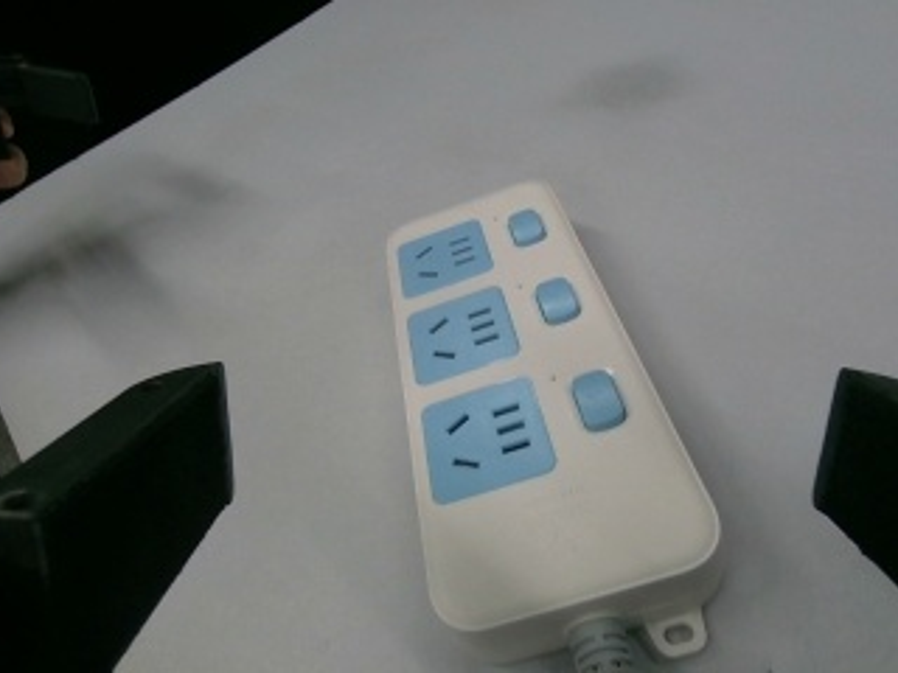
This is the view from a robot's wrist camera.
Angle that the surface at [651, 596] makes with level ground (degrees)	84 deg
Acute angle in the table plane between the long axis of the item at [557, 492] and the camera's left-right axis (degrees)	81 deg
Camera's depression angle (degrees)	44 deg
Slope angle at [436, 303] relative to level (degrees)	0 deg
